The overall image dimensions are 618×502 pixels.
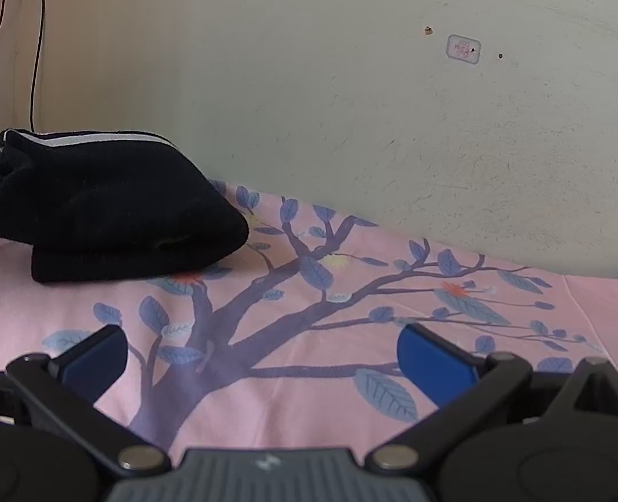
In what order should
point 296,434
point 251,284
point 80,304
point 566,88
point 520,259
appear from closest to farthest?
1. point 296,434
2. point 80,304
3. point 251,284
4. point 566,88
5. point 520,259

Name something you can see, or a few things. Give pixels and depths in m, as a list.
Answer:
- pink floral bedsheet [315, 409]: 0.212 m
- folded black garment [110, 207]: 0.299 m
- wall [315, 5]: 0.400 m

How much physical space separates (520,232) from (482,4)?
251 mm

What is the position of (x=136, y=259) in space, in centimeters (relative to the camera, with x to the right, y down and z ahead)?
(-12.5, 0.7, 29.6)

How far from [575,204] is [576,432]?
45.3cm

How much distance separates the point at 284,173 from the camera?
478 millimetres

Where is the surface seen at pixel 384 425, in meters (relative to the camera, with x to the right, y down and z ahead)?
(0.040, 0.090, 0.208)

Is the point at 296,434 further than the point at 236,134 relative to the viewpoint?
No

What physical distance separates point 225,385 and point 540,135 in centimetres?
39.8

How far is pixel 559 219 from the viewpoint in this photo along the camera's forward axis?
1.423 ft

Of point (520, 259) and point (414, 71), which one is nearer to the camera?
point (414, 71)

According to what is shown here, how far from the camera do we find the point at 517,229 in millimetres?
449

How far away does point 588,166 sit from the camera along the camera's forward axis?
1.325 ft

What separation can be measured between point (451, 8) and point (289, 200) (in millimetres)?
277

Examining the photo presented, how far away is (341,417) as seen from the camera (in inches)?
8.23

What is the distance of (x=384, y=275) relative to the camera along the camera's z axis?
0.380 m

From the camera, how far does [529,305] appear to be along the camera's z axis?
1.206 feet

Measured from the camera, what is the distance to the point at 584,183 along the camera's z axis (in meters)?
0.412
